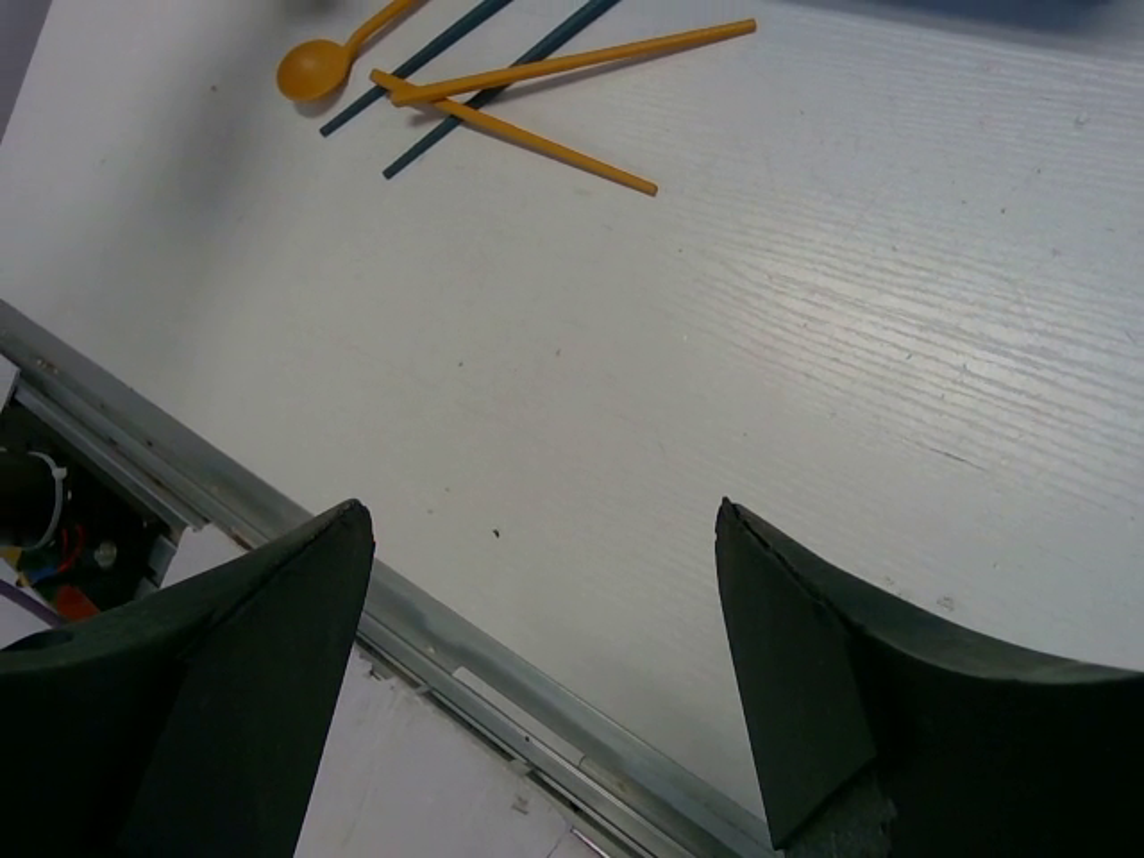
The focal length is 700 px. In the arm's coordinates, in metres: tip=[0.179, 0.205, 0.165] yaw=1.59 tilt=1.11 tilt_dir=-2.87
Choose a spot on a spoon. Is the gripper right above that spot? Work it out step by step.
Spoon: at (315, 67)
Spot straight below the gripper: (725, 538)
Error right in the picture ≈ -0.231 m
Error up in the picture ≈ 0.276 m
Picture right, in the arm's axes = (cos(yaw), sin(yaw)) = (cos(1.59), sin(1.59)) = (-0.019, 1.000)
Picture up, in the arm's axes = (-sin(yaw), cos(yaw)) = (-1.000, -0.019)
Move = error right × picture right + error up × picture up = -0.231 × (-0.019, 1.000) + 0.276 × (-1.000, -0.019) = (-0.272, -0.236) m
New position = tip + move = (0.179, 0.205) + (-0.272, -0.236) = (-0.093, -0.031) m
Distance to move = √((-0.272)² + (-0.236)²) = 0.360 m
Lined up (within 0.02 m)? 0.360 ≥ 0.02, so no
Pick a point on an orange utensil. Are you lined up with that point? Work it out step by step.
Orange utensil: at (712, 34)
Spot straight below the gripper: (725, 538)
Error right in the picture ≈ 0.004 m
Error up in the picture ≈ 0.222 m
Picture right, in the arm's axes = (cos(yaw), sin(yaw)) = (cos(1.59), sin(1.59)) = (-0.019, 1.000)
Picture up, in the arm's axes = (-sin(yaw), cos(yaw)) = (-1.000, -0.019)
Move = error right × picture right + error up × picture up = 0.004 × (-0.019, 1.000) + 0.222 × (-1.000, -0.019) = (-0.222, 0.000) m
New position = tip + move = (0.179, 0.205) + (-0.222, 0.000) = (-0.043, 0.205) m
Distance to move = √((-0.222)² + 0.000²) = 0.222 m
Lined up (within 0.02 m)? 0.222 ≥ 0.02, so no
